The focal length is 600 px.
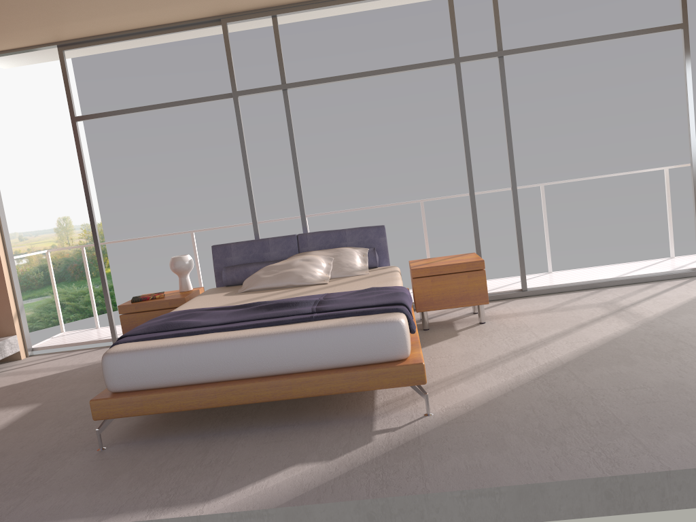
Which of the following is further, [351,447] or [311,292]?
[311,292]

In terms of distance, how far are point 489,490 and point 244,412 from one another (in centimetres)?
183

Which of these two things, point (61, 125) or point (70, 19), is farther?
point (61, 125)

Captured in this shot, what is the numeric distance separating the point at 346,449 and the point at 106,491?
1217 mm

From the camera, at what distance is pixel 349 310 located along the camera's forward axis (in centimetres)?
372

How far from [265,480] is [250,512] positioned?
27 centimetres

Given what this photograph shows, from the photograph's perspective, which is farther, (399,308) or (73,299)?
(73,299)

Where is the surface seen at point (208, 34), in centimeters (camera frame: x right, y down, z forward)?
(-151, -245, 650)

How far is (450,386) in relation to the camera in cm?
382

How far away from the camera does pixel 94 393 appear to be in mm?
4767

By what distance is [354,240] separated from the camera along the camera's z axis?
18.6 feet

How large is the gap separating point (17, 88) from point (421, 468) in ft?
78.9

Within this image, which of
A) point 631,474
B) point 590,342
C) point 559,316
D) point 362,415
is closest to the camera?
point 631,474

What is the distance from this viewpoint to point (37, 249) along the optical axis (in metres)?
22.5

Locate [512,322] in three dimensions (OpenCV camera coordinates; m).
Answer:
(1.41, 0.53, 5.17)

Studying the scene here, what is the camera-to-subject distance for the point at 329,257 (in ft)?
17.6

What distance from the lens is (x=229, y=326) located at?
3.69 meters

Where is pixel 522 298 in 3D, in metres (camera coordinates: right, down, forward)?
(1.75, 0.37, 6.06)

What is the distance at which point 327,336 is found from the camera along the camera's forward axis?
3425 mm

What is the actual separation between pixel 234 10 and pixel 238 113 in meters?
0.97

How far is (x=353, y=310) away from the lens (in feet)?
11.9

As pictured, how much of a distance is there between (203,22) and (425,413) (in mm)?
4510

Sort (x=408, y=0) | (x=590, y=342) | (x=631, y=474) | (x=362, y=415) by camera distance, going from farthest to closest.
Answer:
(x=408, y=0)
(x=590, y=342)
(x=362, y=415)
(x=631, y=474)
